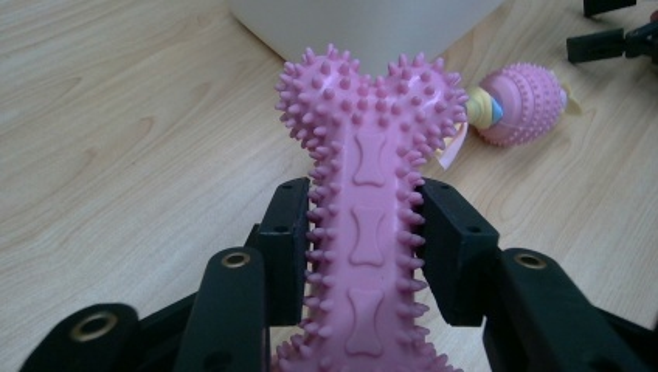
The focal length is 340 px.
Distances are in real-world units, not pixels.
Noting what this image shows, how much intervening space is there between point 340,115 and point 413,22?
13.9 centimetres

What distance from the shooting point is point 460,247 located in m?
0.073

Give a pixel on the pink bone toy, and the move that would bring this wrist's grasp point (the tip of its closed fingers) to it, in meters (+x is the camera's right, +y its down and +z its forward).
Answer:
(368, 192), offset (0.000, -0.006, -0.028)

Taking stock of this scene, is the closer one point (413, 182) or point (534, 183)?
point (413, 182)

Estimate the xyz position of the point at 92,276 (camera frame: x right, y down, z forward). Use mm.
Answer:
(-134, 51, 189)

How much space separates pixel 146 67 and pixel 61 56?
0.206 feet

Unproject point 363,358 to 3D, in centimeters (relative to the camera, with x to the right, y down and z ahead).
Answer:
(0.7, 3.6, 7.0)

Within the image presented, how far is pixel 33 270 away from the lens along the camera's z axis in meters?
0.187

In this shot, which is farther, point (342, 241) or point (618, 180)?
point (618, 180)

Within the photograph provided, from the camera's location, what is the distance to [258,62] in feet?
0.890

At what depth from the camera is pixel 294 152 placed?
239 millimetres

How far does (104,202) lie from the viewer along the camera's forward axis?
0.208 metres

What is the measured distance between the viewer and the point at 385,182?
0.086m

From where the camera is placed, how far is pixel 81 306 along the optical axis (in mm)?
182

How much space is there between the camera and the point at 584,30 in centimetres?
33.7

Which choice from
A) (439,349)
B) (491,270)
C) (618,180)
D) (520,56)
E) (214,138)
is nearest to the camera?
(491,270)

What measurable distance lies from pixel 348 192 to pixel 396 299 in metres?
0.028

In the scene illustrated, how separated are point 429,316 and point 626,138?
0.236m
